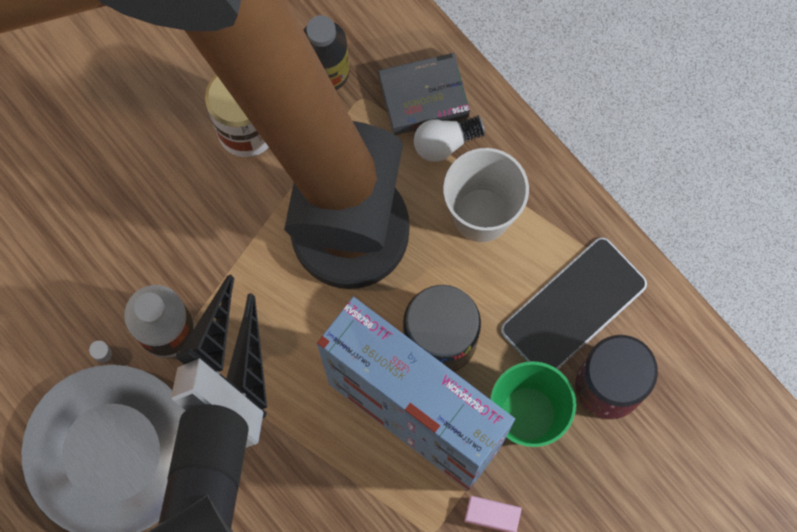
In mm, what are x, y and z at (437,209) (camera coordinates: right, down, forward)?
(43, -63, 1851)

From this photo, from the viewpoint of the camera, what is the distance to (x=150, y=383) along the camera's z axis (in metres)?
1.795

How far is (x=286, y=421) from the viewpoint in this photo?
70.93 inches

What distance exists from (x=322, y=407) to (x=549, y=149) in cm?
38.1

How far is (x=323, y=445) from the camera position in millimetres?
1796

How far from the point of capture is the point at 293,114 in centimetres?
134.7

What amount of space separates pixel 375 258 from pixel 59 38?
1.462 feet

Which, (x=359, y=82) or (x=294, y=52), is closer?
(x=294, y=52)

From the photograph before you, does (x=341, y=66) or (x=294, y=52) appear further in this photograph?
(x=341, y=66)

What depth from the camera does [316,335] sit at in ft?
5.976

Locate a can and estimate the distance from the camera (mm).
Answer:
(616,376), 1700 mm

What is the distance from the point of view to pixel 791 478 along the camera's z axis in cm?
178.7

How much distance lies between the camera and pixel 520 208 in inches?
68.40

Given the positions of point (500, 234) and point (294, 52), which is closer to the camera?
point (294, 52)

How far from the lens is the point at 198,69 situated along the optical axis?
1.888 meters

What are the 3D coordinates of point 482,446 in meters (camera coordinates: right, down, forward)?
(0.077, 0.165, 1.530)

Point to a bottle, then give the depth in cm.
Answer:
[158, 320], 170.6 cm

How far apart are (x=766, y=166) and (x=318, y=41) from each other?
101.8 cm

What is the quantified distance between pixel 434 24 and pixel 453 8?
27.99 inches
